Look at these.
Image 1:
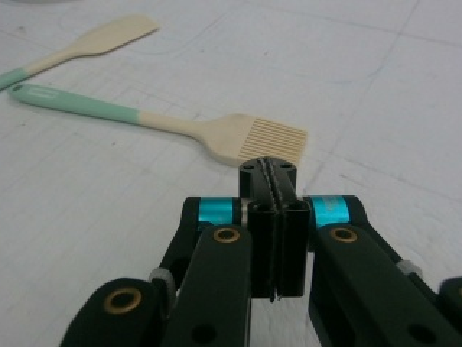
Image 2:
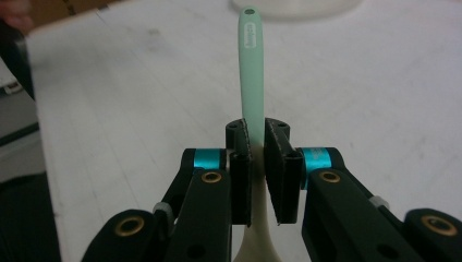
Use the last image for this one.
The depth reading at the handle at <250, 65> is 9.9 centimetres.
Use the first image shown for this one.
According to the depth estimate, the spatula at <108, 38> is 25.1 centimetres from the camera.
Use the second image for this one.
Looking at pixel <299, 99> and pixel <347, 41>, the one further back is pixel <347, 41>.
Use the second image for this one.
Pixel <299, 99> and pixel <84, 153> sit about 19.3 centimetres from each other.
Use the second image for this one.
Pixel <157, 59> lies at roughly 29.5 centimetres from the camera.
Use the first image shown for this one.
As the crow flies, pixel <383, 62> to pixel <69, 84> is 21.2 centimetres.
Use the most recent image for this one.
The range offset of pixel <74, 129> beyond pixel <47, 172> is 3.2 centimetres.
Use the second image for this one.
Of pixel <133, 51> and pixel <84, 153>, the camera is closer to pixel <84, 153>.
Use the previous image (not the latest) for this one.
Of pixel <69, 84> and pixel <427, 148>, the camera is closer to pixel <427, 148>.
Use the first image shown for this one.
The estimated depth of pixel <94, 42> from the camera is 24.9 centimetres.
